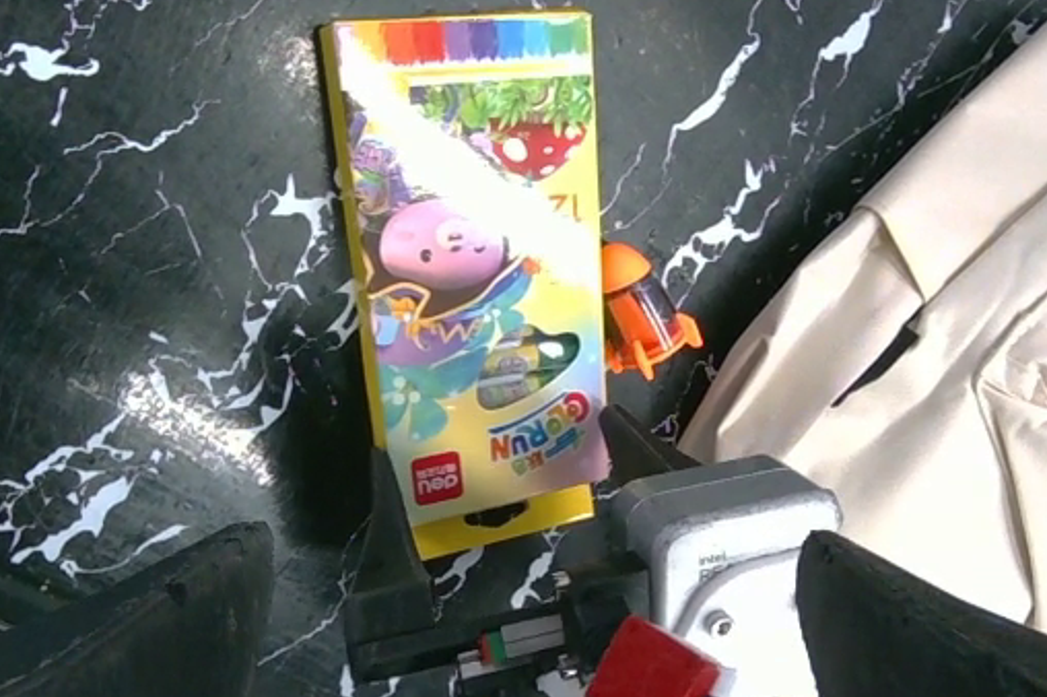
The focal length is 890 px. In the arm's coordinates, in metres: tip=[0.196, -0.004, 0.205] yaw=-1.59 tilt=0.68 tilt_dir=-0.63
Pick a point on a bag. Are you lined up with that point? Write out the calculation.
Bag: at (1000, 368)
Where the gripper would land if lowered straight down: (308, 328)
Gap right in the picture ≈ 0.272 m
Gap up in the picture ≈ -0.027 m
Picture right, in the arm's axes = (cos(yaw), sin(yaw)) = (cos(-1.59), sin(-1.59)) = (-0.019, -1.000)
Picture up, in the arm's axes = (-sin(yaw), cos(yaw)) = (1.000, -0.019)
Move = gap right × picture right + gap up × picture up = 0.272 × (-0.019, -1.000) + (-0.027) × (1.000, -0.019) = (-0.032, -0.271) m
New position = tip + move = (0.196, -0.004) + (-0.032, -0.271) = (0.164, -0.275) m
Distance to move = √((-0.032)² + (-0.271)²) = 0.273 m
Lined up (within 0.02 m)? 0.273 ≥ 0.02, so no
